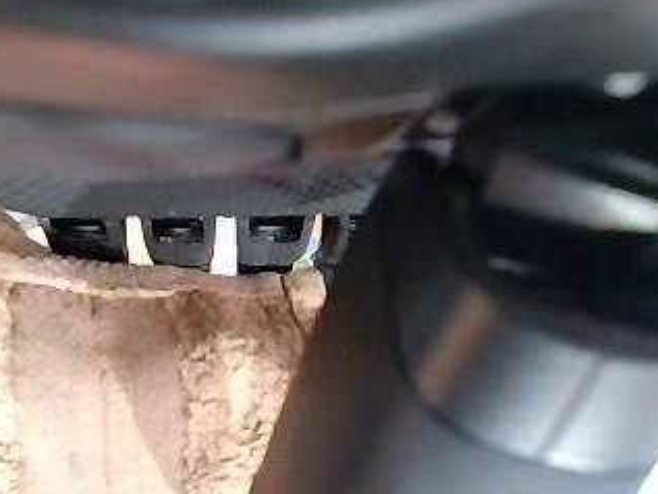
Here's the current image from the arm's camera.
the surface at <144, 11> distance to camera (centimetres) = 5.0
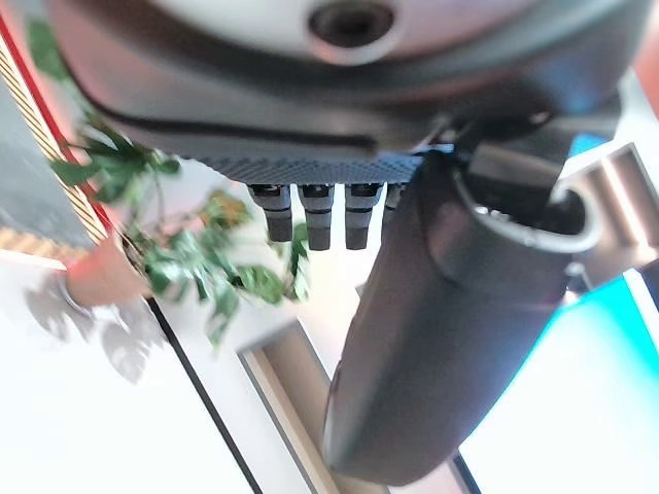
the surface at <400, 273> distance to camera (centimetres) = 6.1
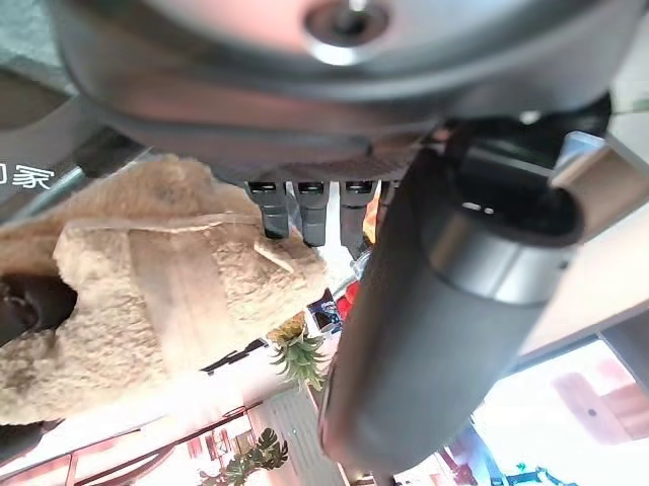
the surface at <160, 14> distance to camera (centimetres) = 4.0
